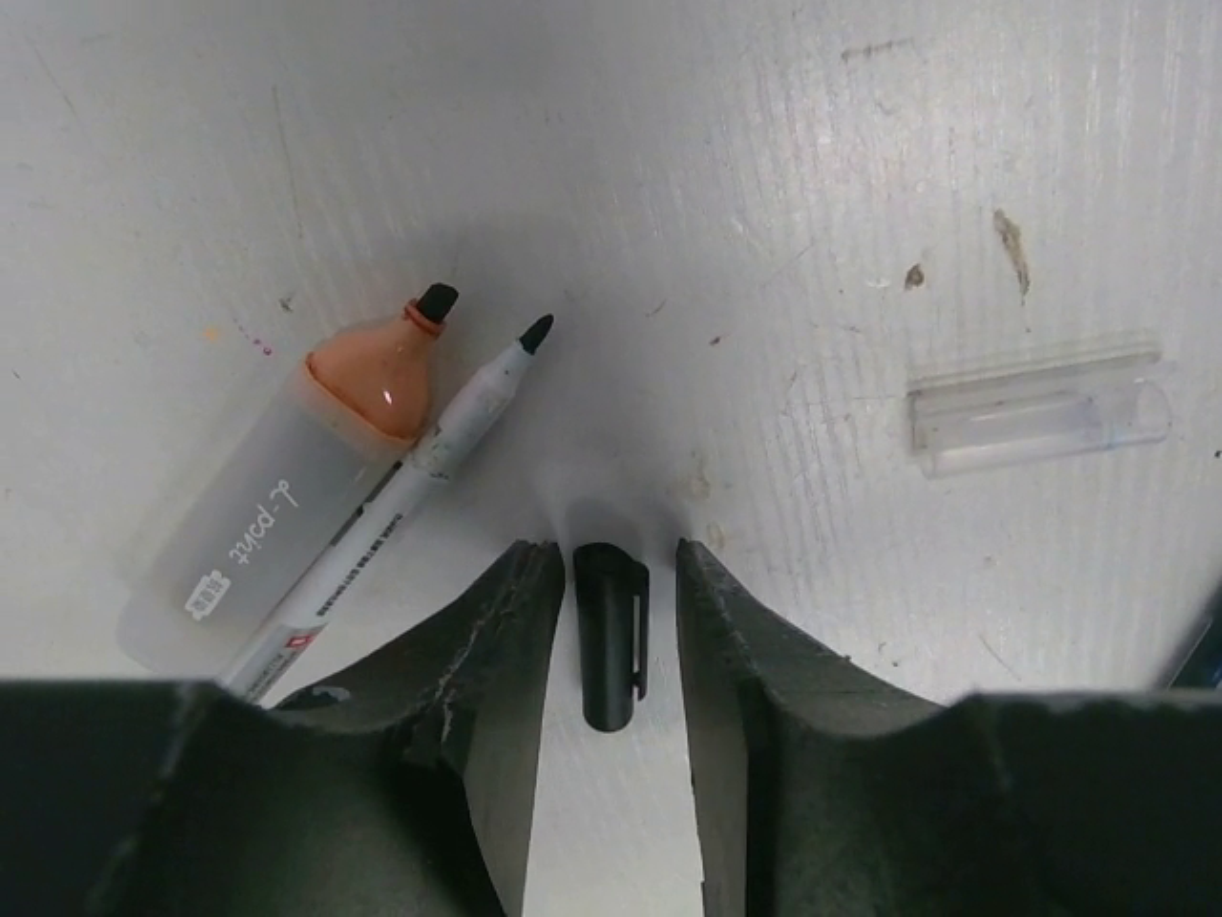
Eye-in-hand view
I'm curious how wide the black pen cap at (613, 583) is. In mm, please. 14mm
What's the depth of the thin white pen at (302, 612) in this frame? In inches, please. Maybe 5.9in.
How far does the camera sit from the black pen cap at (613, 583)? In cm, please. Looks like 14.8cm.
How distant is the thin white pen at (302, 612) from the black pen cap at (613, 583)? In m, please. Somewhere around 0.063m.
